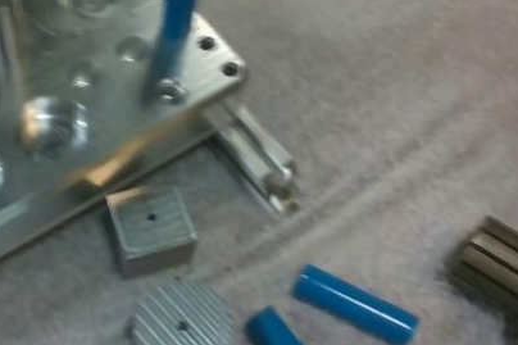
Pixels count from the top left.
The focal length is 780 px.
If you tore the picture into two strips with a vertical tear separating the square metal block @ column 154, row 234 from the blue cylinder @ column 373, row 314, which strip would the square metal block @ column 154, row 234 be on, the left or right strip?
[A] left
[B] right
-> [A] left
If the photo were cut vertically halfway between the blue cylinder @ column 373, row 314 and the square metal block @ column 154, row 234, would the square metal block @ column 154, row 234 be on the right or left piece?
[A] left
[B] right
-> [A] left
